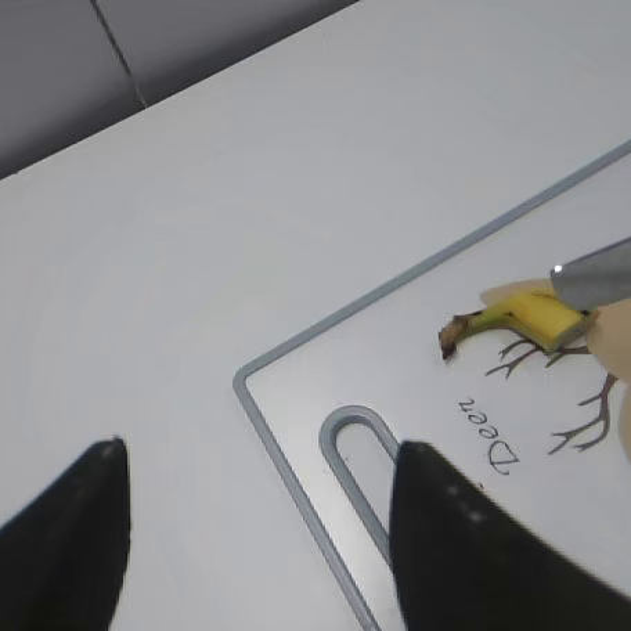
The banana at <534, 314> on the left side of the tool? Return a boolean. false
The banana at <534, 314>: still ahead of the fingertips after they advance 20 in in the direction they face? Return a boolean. false
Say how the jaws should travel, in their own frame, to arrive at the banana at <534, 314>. right: 6.1 in, down: 2.4 in, forward: 10.0 in
